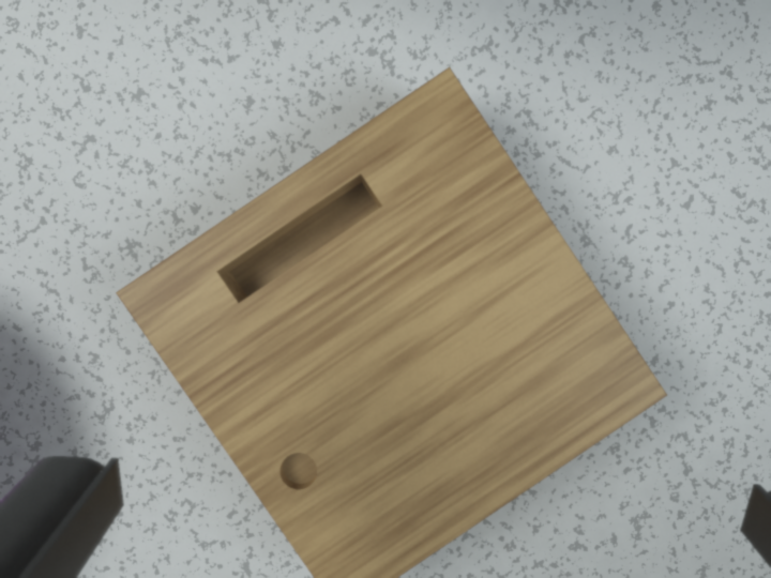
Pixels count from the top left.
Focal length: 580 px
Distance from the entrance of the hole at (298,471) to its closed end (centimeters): 0.4
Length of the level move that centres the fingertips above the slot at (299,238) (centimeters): 5.3
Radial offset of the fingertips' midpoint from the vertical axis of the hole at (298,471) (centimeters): 3.4
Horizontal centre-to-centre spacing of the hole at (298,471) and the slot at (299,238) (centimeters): 6.1
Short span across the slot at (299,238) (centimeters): 1.0
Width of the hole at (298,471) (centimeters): 1.0
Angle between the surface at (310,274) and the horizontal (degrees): 0
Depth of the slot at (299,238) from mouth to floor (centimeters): 1.4
